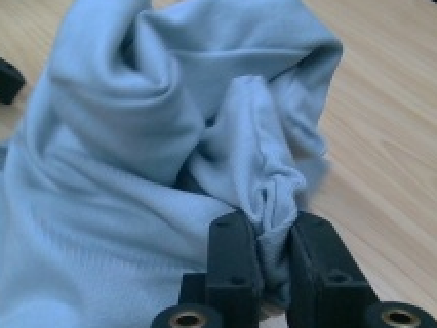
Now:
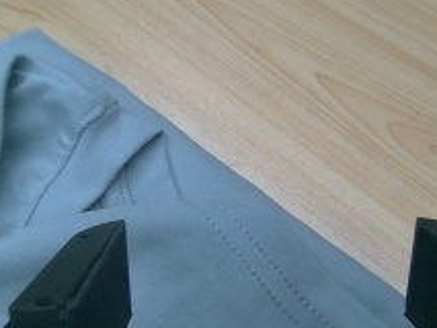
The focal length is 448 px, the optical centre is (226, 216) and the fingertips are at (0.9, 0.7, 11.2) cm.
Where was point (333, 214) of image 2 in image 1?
[388, 231]
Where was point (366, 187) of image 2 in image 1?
[413, 217]
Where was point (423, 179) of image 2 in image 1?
out of view
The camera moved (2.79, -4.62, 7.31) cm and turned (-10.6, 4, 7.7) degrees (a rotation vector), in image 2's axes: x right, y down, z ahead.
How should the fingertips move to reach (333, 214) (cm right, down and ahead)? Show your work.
Same point in image 1: (388, 231)
Lens distortion: small
Corrected for the turn = (388, 231) rotated by (10.6, -4, -7.7) degrees = (351, 129)
Disparity in y = 129 − 214 = -85 px
Pixels from centre = 129 − 216 = -87 px
Depth = (focal length × move down − pixels from centre × move ahead) ÷ disparity = (448 × (-4.62) − (-87) × 7.31) ÷ (-85) = (-2069.76 − (-635.97)) ÷ (-85) = -1433.79 ÷ (-85) = 16.9 cm
Right of the camera = (x − centre x) × depth ÷ focal length = (333 − 226) × 16.9 ÷ 448 = 4.0 cm
Down from the camera = (y − centre y) × depth ÷ focal length = (214 − 216) × 16.9 ÷ 448 = -0.1 cm
From the fingertips = (right, down, depth) − fingertips = (4.0, -0.1, 16.9) − (0.9, 0.7, 11.2) = (3.1, -0.8, 5.7) cm
Between the fingers? no
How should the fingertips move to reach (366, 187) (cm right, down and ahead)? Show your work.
Same point in image 1: (413, 217)
Lens distortion: small
Corrected for the turn = (413, 217) rotated by (10.6, -4, -7.7) degrees = (374, 111)
Disparity in y = 111 − 187 = -76 px
Pixels from centre = 111 − 216 = -105 px
Depth = (focal length × move down − pixels from centre × move ahead) ÷ disparity = (448 × (-4.62) − (-105) × 7.31) ÷ (-76) = (-2069.76 − (-767.55)) ÷ (-76) = -1302.21 ÷ (-76) = 17.1 cm
Right of the camera = (x − centre x) × depth ÷ focal length = (366 − 226) × 17.1 ÷ 448 = 5.3 cm
Down from the camera = (y − centre y) × depth ÷ focal length = (187 − 216) × 17.1 ÷ 448 = -1.1 cm
From the fingertips = (right, down, depth) − fingertips = (5.3, -1.1, 17.1) − (0.9, 0.7, 11.2) = (4.4, -1.8, 5.9) cm
Between the fingers? no
